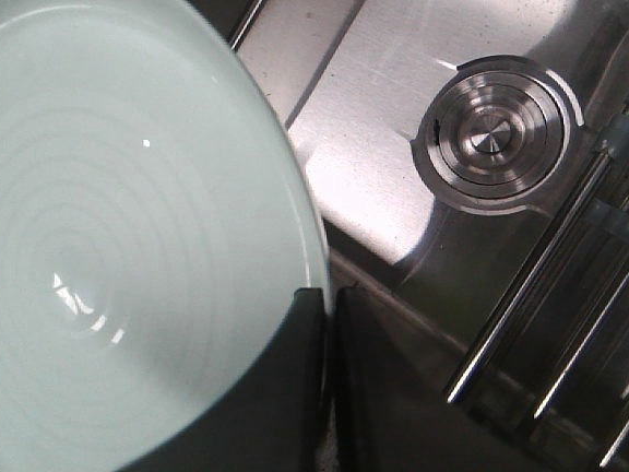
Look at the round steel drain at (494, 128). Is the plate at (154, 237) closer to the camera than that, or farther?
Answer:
Closer.
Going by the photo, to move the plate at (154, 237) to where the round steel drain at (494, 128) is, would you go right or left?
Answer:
Right.
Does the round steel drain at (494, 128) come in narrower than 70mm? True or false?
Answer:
False.
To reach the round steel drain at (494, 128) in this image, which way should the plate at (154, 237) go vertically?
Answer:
Up.
